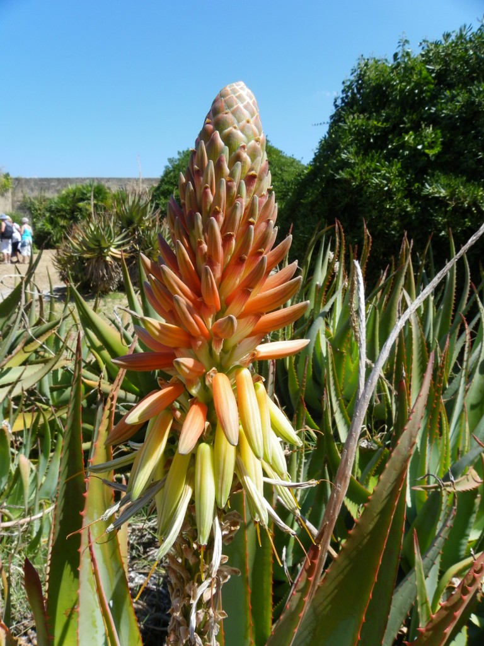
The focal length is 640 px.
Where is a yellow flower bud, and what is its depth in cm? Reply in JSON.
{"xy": [204, 491], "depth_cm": 21.6}
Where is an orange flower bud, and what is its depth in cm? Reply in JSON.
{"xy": [249, 411], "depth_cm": 22.2}
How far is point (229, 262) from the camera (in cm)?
23.5
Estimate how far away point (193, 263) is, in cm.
23.6
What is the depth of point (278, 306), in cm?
23.5
